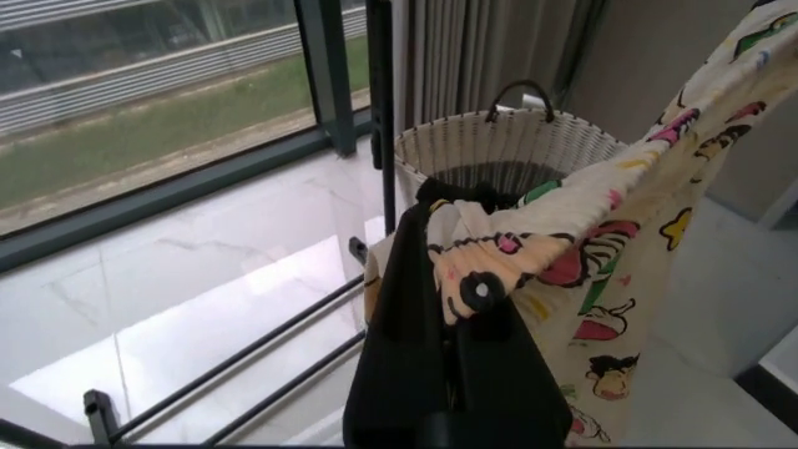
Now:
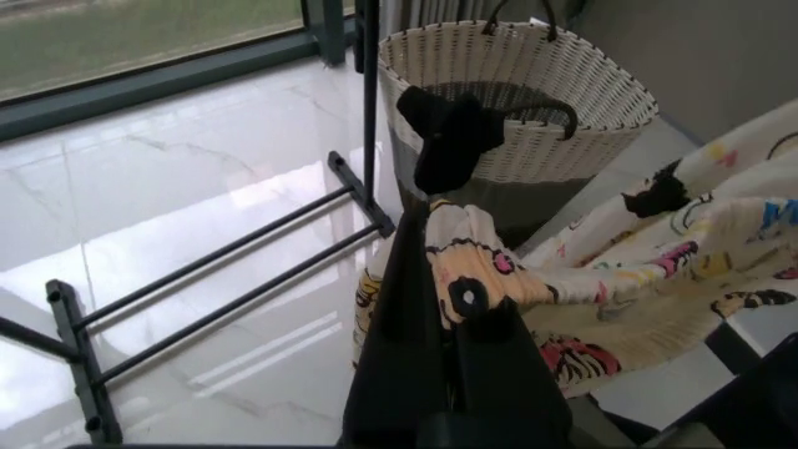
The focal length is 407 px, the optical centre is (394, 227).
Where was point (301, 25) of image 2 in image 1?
[314, 123]
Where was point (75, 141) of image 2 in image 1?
[112, 249]
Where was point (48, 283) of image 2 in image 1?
[85, 394]
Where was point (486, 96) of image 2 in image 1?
[495, 175]
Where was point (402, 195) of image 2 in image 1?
hidden
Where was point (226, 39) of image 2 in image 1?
[247, 142]
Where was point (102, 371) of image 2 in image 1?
out of view
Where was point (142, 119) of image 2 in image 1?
[172, 222]
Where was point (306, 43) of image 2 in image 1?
[320, 138]
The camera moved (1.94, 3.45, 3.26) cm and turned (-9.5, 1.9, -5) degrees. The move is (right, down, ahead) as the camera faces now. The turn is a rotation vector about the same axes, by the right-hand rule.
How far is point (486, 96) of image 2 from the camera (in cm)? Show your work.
Same point in image 1: (495, 175)
Lens distortion: small
Without the rotation = (495, 175) rotated by (9.5, -1.9, 5) degrees = (491, 114)
Parallax in y = 114 − 96 = 18 px
Pixels from centre = 114 − 227 = -113 px
Depth = (focal length × move down − pixels from centre × move ahead) / parallax = (407 × 3.45 − (-113) × 3.26) / 18 = (1404.15 − (-368.38)) / 18 = 1772.53 / 18 = 98.5 cm
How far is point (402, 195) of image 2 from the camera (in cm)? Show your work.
Same point in image 1: hidden, so can't triangulate
Depth by eye ≈ 102.3 cm
